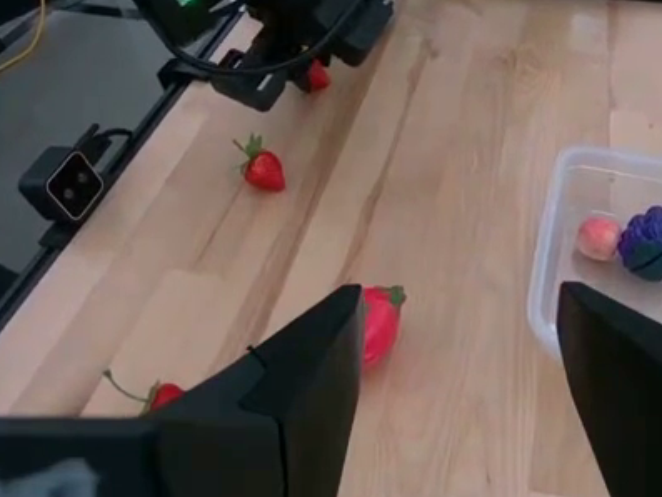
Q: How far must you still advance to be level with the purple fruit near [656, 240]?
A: 23.8 cm.
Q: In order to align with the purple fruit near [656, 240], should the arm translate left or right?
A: Right.
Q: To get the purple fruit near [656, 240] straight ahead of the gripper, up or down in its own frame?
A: Down.
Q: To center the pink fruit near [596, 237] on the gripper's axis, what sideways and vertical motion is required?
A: 12.4 cm right / 9.6 cm down.
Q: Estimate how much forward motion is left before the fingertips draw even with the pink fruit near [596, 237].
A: 26.2 cm.
